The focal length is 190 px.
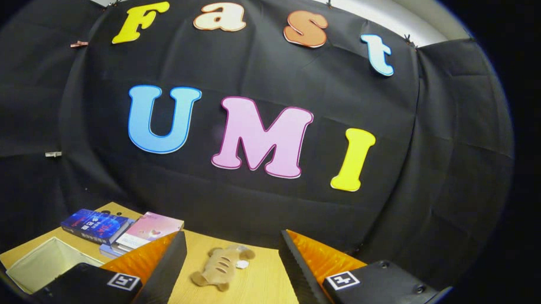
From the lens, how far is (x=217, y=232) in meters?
0.806

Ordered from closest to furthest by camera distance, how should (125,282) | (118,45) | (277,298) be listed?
(125,282)
(277,298)
(118,45)

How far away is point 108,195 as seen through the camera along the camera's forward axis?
77.3 cm

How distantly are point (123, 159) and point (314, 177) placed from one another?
2.919 feet

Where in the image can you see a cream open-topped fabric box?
(45, 262)

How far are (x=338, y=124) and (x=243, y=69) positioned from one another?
455mm

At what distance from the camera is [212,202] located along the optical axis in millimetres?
783

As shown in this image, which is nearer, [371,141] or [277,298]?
[277,298]

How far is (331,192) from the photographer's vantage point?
81.8cm

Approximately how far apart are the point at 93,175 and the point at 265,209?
3.167 ft

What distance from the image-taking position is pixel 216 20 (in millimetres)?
646

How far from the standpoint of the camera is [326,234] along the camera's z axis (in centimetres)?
85.5

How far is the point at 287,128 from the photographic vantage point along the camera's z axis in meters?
0.754

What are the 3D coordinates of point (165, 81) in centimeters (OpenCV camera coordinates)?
(-43.1, -35.3, 68.3)

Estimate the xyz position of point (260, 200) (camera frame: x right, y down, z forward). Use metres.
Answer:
(-0.039, 0.234, 0.795)

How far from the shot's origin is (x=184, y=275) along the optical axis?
0.443 m

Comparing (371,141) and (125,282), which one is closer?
(125,282)

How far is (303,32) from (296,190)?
2.588ft
